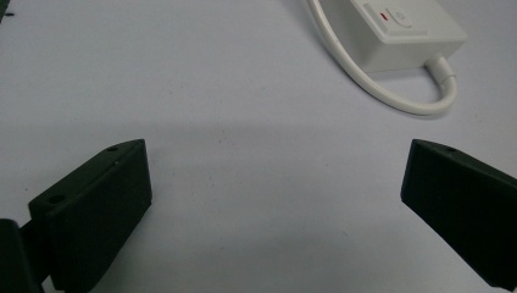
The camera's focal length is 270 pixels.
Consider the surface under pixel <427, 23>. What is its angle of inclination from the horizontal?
2 degrees.

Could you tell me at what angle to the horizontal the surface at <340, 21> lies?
83 degrees.

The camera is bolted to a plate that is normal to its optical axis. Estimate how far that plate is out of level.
33 degrees.

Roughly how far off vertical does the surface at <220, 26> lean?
90 degrees.

